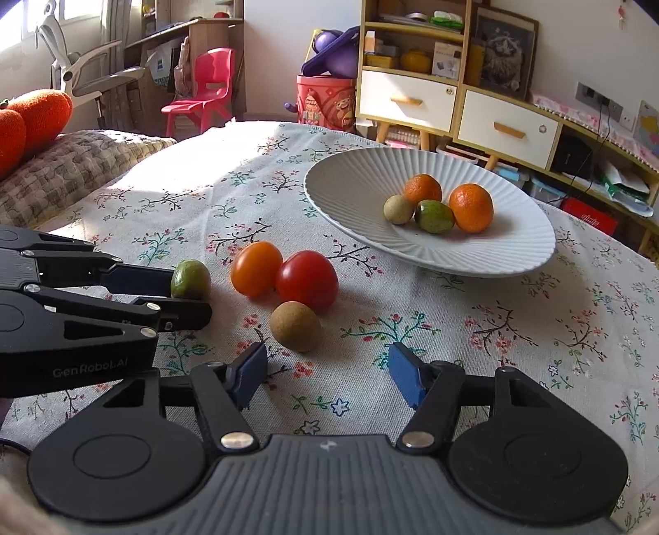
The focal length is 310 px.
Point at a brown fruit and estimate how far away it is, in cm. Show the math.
Position in the image: (295, 326)
Opposite edges: (273, 311), (318, 342)
Span in the image = √((318 − 273)² + (342 − 311)²) = 55 px
Physical span ≈ 2.9 cm
Distance = focal length × physical span / span in the image = 310 × 2.9 / 55 = 16.3 cm
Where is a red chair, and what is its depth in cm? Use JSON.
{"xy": [206, 95], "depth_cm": 125.1}
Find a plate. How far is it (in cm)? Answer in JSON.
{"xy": [350, 193], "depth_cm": 25.9}
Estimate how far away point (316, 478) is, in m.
0.046
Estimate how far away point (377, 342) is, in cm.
17.4
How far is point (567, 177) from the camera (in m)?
0.855
